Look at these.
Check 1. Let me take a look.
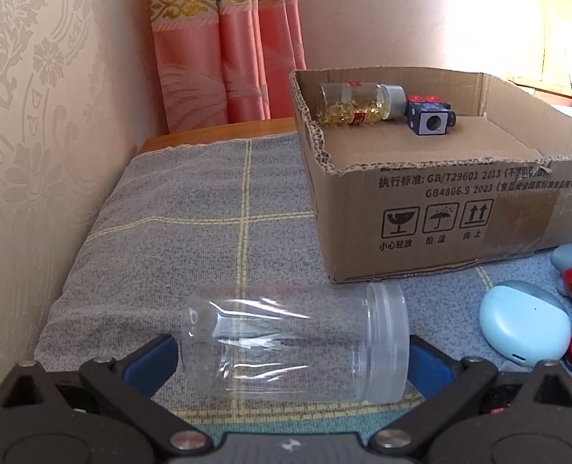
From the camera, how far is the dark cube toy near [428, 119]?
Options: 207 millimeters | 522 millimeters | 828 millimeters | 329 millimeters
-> 329 millimeters
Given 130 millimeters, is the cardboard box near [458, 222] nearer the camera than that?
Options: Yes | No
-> No
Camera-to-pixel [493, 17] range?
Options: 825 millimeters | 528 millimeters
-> 825 millimeters
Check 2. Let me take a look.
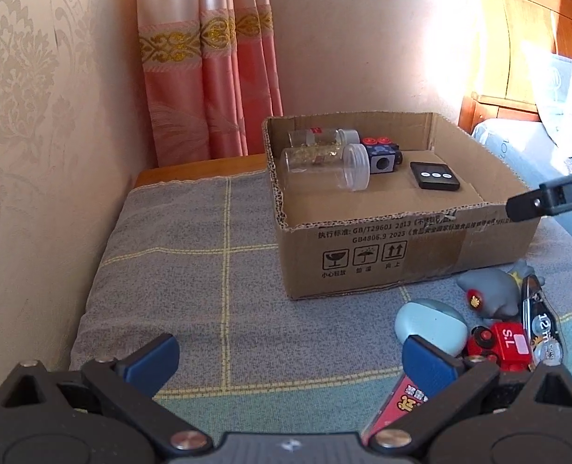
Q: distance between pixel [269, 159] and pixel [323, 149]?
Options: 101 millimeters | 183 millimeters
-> 101 millimeters
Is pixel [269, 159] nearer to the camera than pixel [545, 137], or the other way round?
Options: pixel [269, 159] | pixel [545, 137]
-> pixel [269, 159]
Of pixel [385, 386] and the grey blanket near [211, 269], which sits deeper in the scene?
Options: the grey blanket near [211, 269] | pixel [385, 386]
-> the grey blanket near [211, 269]
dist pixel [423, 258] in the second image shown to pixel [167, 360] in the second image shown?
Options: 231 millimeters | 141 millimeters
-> 231 millimeters
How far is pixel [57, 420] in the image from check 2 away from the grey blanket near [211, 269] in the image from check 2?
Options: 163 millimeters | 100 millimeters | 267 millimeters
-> 267 millimeters
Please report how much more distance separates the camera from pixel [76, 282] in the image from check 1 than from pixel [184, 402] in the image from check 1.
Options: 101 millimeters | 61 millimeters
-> 61 millimeters
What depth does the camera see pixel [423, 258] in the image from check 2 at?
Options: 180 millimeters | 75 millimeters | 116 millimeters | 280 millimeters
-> 280 millimeters
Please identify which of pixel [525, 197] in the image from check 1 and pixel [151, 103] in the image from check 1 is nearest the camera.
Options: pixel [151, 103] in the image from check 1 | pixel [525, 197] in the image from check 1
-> pixel [525, 197] in the image from check 1
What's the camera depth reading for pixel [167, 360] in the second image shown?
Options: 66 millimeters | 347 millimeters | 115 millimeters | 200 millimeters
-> 115 millimeters
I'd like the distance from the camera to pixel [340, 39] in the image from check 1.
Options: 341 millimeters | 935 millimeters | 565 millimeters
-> 935 millimeters
